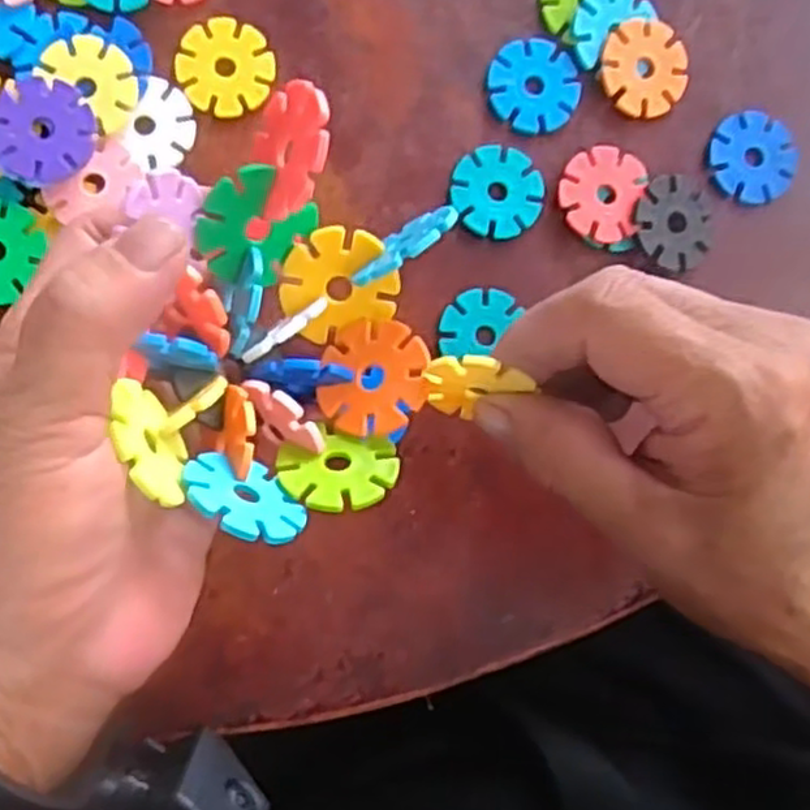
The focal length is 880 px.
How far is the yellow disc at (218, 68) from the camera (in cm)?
28.7
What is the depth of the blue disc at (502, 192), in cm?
29.6
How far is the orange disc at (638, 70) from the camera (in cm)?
30.1
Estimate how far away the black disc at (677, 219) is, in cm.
30.0
